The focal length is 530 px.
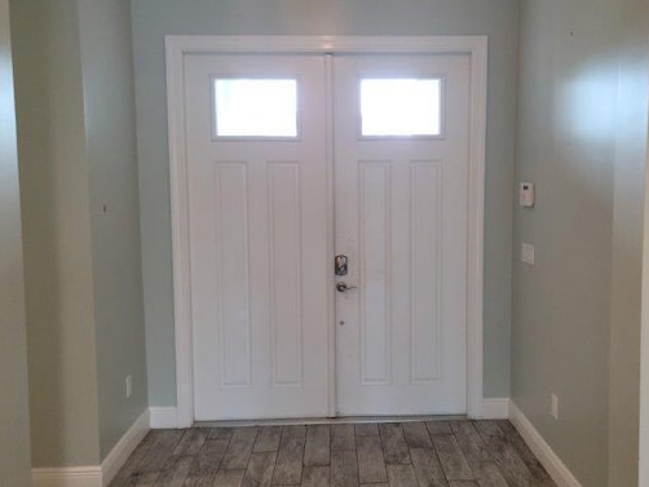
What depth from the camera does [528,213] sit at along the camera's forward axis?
2.95m

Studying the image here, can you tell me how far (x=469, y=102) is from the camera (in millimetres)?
3194

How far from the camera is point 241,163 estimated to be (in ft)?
10.7

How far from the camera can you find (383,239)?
3.28 m

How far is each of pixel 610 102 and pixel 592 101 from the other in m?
0.16

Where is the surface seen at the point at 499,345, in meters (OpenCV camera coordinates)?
(1.11, 0.64, 3.28)

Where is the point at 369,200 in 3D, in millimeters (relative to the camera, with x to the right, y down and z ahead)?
(280, -267, 3267)

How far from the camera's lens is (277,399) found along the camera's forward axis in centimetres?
336

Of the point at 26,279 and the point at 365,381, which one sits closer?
the point at 26,279

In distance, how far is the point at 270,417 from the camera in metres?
3.37

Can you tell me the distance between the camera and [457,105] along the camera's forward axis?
3205mm

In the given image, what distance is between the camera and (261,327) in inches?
131

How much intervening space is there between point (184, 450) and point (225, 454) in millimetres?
251

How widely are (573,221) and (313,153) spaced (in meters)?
1.55

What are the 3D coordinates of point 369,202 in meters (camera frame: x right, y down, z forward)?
(0.28, -0.26, 3.27)

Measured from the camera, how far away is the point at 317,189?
10.6 ft

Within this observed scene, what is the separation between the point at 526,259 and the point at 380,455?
54.5 inches

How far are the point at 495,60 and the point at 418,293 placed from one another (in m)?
1.51

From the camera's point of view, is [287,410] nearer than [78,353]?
No

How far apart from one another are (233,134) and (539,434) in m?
2.46
